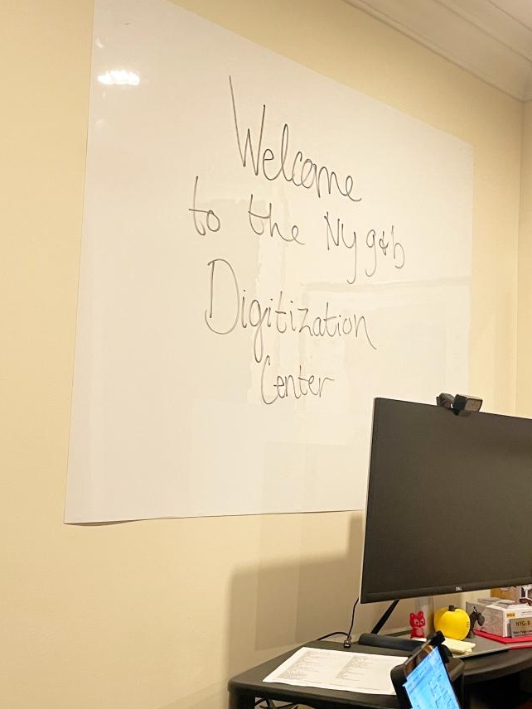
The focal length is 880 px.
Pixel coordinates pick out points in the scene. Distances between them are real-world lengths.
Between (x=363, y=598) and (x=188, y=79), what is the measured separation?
1.02m

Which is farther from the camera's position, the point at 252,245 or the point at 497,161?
the point at 497,161

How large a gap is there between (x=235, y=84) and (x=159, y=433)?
2.33 feet

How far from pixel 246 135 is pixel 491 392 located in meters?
1.12

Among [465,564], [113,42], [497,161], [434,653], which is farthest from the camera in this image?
[497,161]

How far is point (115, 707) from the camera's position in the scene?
151 centimetres

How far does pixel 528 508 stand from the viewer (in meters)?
2.08

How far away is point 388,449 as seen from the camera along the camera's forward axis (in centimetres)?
167

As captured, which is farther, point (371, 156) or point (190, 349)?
point (371, 156)

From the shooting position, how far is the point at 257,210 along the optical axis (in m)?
1.78

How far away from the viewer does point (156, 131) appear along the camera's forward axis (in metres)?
1.59

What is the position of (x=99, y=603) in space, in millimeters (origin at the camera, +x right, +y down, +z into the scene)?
(-278, 415, 1485)

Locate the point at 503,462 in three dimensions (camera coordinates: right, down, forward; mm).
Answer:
(536, 244, 1998)

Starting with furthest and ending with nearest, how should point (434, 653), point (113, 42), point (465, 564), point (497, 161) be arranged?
1. point (497, 161)
2. point (465, 564)
3. point (113, 42)
4. point (434, 653)

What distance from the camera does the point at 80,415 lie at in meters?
1.46

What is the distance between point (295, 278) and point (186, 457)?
47 cm

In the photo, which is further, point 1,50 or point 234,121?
point 234,121

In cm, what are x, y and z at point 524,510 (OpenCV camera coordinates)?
(60, 36, 207)

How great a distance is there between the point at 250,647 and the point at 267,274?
739 mm

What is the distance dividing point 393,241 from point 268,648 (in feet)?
3.17

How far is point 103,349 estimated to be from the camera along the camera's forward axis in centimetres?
149

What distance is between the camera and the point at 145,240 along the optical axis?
156cm

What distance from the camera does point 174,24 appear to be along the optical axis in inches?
64.1
